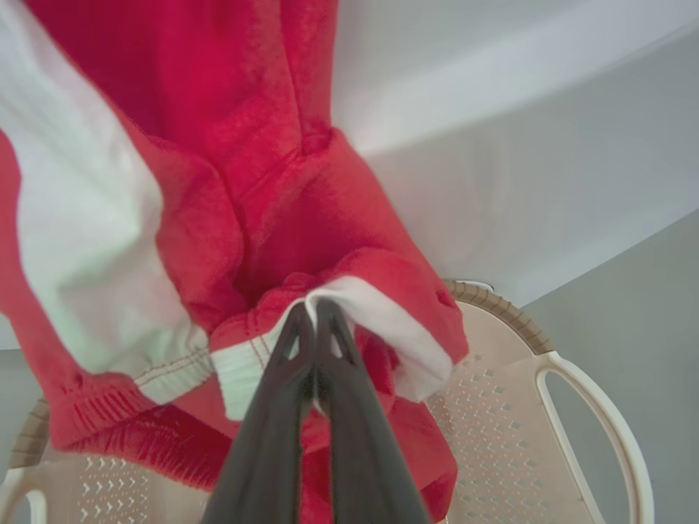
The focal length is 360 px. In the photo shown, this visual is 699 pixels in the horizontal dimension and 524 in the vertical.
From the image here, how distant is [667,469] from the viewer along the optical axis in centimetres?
38.5

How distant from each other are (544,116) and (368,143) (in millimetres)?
54

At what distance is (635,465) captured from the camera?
0.521 ft

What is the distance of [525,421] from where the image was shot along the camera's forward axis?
21.6cm

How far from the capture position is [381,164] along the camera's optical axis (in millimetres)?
124

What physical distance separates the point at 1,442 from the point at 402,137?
37.2cm

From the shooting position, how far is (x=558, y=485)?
0.200 m

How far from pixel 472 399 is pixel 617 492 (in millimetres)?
245

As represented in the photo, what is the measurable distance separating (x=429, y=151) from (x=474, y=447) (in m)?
0.210

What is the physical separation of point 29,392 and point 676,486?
620 mm

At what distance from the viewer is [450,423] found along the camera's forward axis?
0.264m

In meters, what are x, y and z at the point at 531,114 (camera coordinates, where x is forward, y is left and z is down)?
(0.112, -0.055, -0.045)

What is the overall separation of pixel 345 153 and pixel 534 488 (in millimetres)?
216

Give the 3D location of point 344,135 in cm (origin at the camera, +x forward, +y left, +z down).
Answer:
(11.4, 0.2, -4.1)

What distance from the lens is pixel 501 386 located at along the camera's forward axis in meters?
0.226

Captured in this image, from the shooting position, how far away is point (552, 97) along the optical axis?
107 millimetres

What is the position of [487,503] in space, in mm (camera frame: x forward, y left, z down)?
(237, -88, 155)

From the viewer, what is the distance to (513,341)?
0.696 ft
